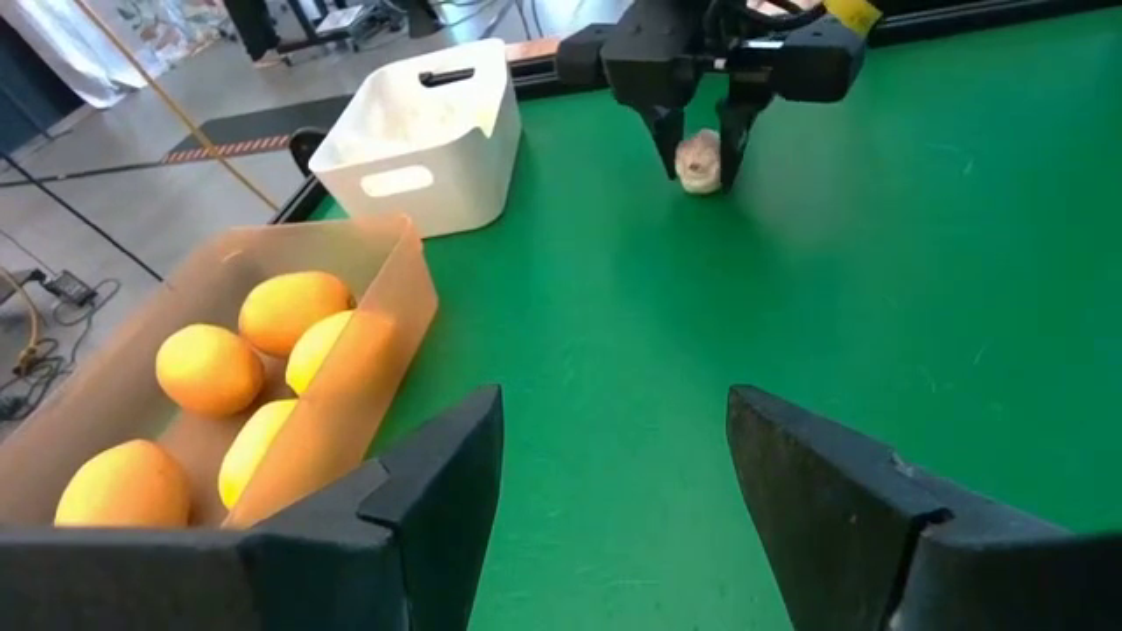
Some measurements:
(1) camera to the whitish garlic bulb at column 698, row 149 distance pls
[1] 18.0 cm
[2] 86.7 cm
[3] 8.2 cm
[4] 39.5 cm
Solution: [4]
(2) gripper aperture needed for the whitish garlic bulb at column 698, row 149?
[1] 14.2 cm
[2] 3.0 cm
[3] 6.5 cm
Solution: [2]
